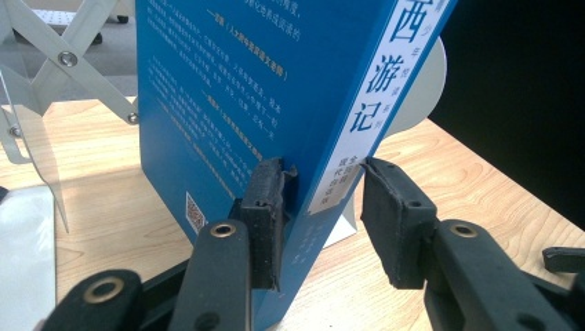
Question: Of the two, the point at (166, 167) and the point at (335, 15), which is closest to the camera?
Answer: The point at (335, 15).

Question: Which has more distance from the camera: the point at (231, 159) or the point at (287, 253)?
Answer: The point at (231, 159).

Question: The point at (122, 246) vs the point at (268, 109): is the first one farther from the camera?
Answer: Yes.

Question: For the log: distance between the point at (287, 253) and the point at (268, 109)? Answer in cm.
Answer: 5.1cm.

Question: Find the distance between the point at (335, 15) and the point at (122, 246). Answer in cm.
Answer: 20.7cm.

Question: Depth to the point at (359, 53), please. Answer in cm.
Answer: 7.3cm.

